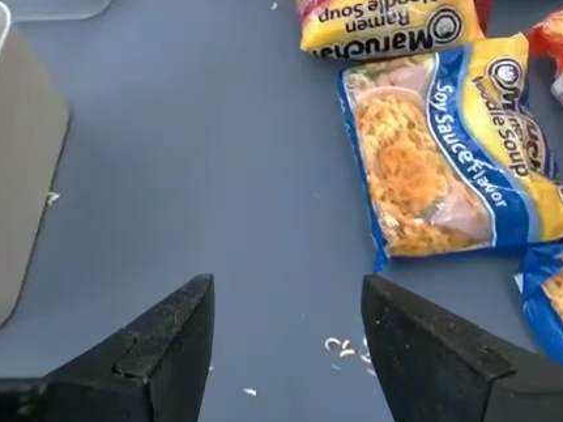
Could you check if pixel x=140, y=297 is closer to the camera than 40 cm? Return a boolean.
true
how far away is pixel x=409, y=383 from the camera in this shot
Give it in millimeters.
82 mm
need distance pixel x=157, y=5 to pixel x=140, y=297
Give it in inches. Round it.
10 in
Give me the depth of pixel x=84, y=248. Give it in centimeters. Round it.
26 cm
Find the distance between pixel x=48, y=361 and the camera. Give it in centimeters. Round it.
23 cm
